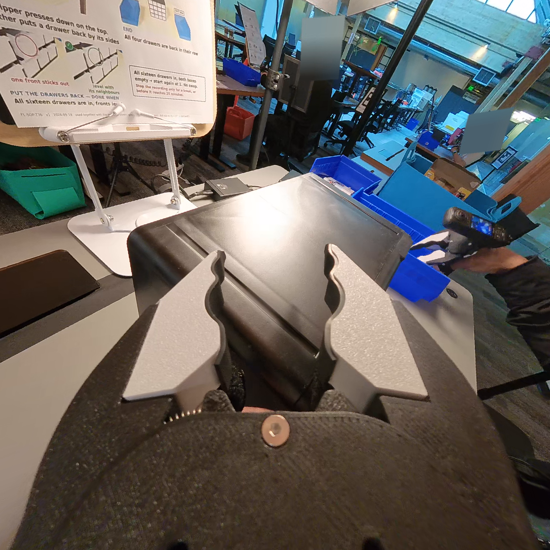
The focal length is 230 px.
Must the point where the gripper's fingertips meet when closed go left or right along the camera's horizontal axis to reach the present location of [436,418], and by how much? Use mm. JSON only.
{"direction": "right", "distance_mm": 39}

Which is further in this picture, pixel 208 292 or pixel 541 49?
pixel 541 49

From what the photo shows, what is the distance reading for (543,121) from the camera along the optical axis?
4.05 m

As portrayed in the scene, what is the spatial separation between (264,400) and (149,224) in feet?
0.45

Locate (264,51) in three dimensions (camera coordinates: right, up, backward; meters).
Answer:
(-0.114, 2.371, -2.444)

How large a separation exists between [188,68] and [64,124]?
20.2cm

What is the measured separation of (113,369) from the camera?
0.07 m

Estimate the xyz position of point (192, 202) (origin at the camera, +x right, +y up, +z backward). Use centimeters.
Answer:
(-19.2, 16.9, -53.9)

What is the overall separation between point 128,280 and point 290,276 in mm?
306

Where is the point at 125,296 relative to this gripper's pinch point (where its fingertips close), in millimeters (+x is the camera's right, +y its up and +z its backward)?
(-222, -48, -188)

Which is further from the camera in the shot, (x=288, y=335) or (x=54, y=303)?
(x=54, y=303)

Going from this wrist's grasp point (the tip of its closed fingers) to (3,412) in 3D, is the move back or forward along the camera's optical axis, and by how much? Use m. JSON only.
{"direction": "forward", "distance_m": 0.074}

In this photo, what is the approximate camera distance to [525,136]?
4110mm

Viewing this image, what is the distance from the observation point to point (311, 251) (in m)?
0.20

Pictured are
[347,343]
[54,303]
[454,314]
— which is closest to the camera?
[347,343]

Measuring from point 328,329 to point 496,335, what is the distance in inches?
114.40

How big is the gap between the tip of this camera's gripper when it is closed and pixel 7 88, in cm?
33.9

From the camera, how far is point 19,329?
0.909 ft

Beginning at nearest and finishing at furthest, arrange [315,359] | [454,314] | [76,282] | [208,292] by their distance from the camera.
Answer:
[208,292] < [315,359] < [76,282] < [454,314]

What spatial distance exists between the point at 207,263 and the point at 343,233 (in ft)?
0.52

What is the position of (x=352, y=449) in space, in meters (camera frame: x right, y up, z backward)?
(0.016, -0.036, -0.047)

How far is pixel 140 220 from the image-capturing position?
0.44 m

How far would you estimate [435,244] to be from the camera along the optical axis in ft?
1.89

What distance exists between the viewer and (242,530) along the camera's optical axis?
0.04 meters

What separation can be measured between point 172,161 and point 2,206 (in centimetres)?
168.7

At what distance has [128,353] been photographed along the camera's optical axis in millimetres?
72

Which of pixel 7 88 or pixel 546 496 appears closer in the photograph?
pixel 7 88
